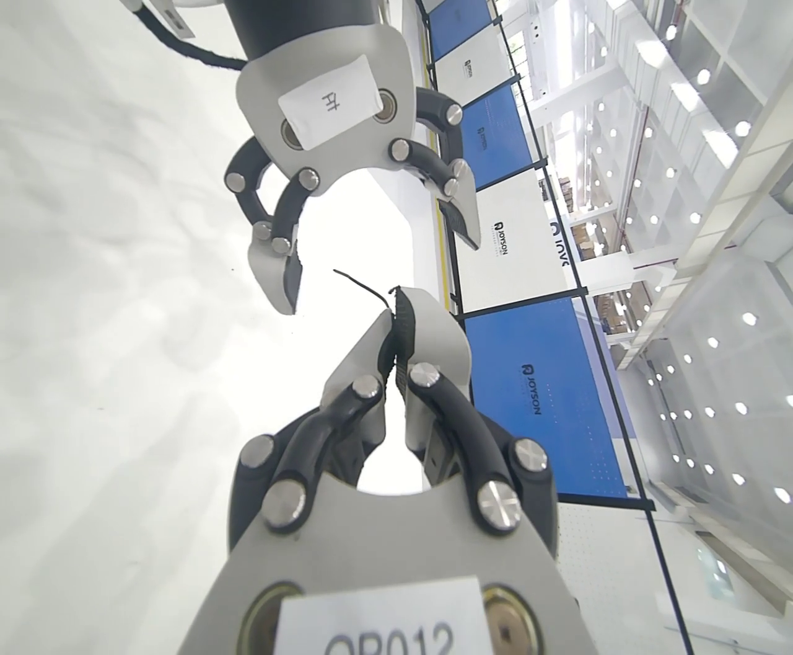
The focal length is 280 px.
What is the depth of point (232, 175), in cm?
12.8
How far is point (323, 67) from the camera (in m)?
0.108
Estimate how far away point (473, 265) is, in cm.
235.1
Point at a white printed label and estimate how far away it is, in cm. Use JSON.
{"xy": [327, 103], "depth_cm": 11.4}
